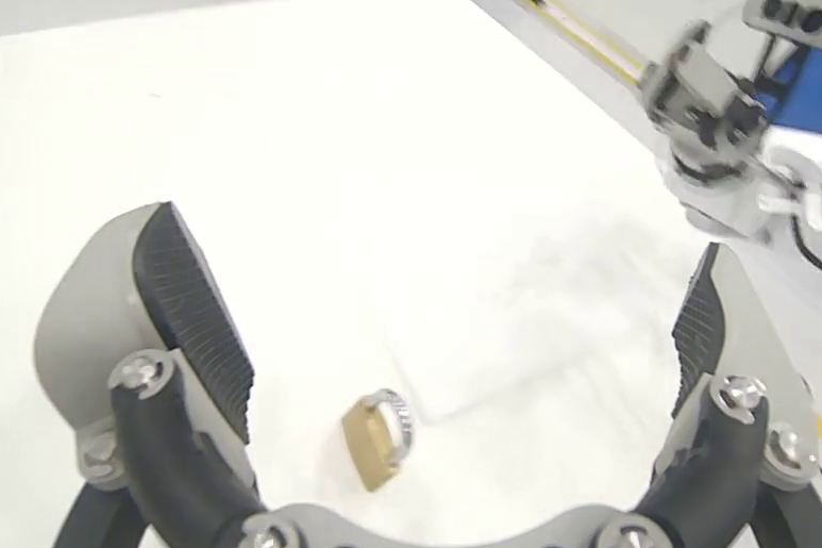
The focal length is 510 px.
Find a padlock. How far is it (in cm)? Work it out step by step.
Pixel: (373, 443)
Opposite edges: (367, 395), (394, 476)
Size in pixels = √((394 − 367)² + (476 − 395)²) = 85 px
True size ≈ 4.5 cm
Depth = focal length × true size ÷ size in pixels = 510 × 4.5 ÷ 85 = 27.0 cm
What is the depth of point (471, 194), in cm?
49.3
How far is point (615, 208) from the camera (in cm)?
60.9
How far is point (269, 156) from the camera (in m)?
0.402
